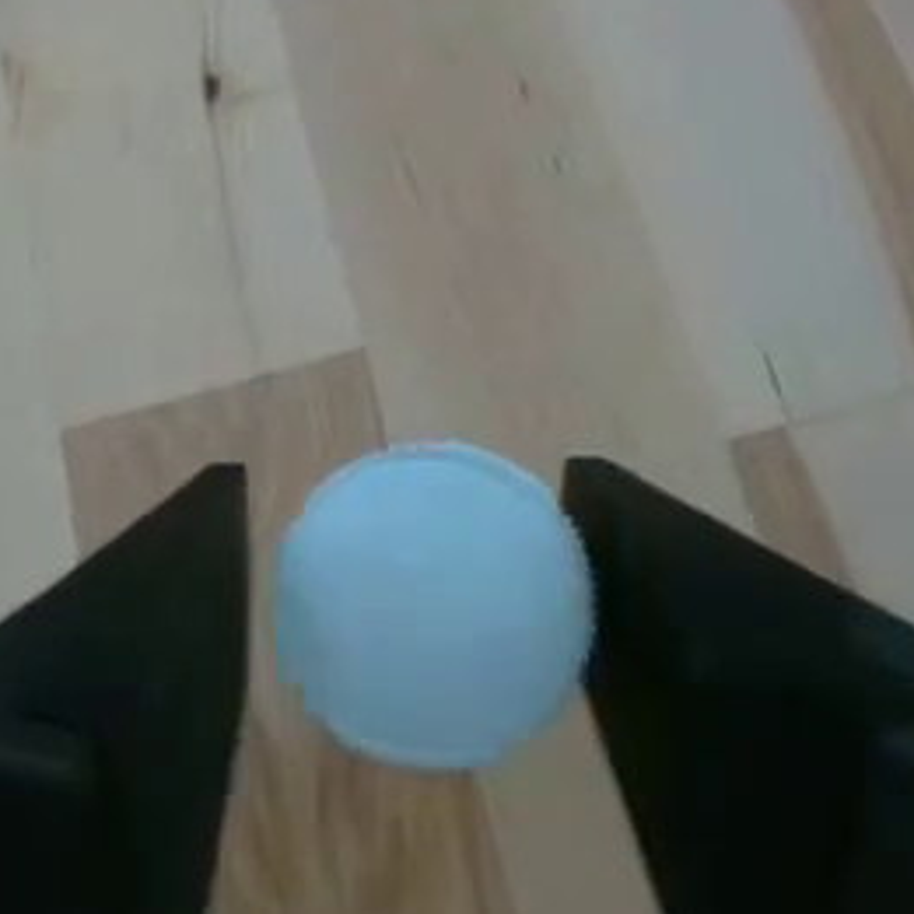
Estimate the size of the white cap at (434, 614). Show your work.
True span ~ 2.5 cm
Endpoints: (434, 446), (434, 768)
Apparent span = 768 - 446 = 322 px
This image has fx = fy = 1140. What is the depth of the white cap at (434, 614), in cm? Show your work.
Depth = focal length * true span / apparent span = 1140 * 2.5 / 322 = 8.9 cm
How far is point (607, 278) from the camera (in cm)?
16.3
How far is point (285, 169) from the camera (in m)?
0.18
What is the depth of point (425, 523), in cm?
9.0
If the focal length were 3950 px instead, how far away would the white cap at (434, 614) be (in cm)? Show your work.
Depth = focal length * true span / apparent span = 3950 * 2.5 / 322 = 30.7 cm
